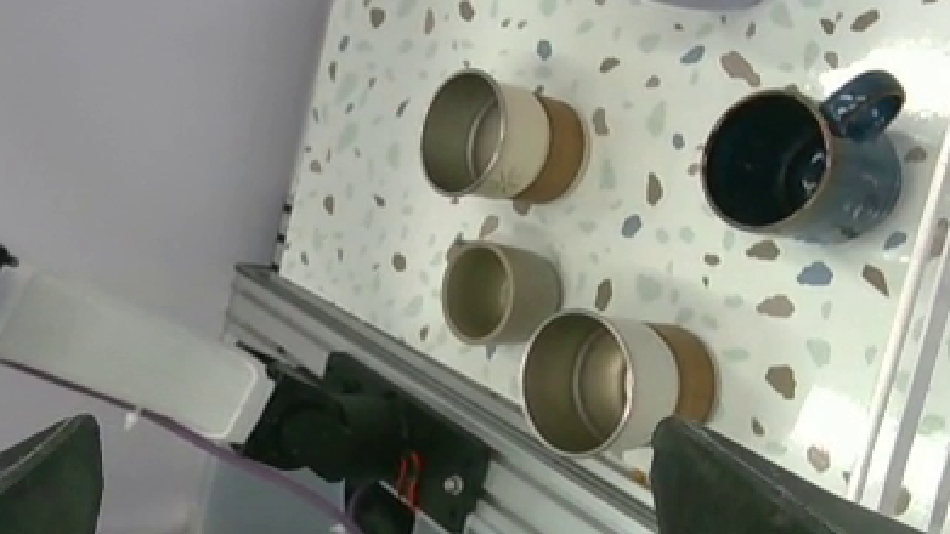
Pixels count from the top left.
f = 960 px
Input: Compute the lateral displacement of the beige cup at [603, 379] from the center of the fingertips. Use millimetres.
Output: Probably 126 millimetres to the right.
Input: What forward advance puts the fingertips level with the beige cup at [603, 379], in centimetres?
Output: 24.1 centimetres in the pointing direction.
